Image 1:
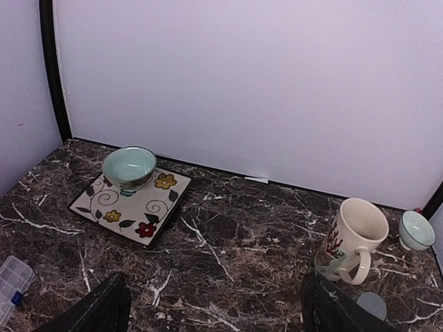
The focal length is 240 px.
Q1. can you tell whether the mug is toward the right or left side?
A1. right

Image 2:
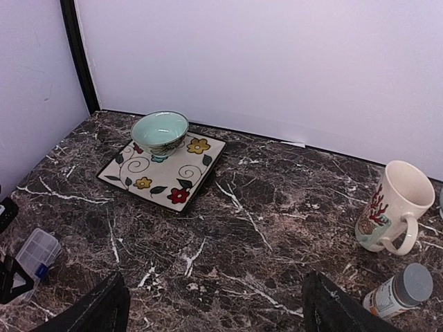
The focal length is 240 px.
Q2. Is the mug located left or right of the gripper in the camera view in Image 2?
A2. right

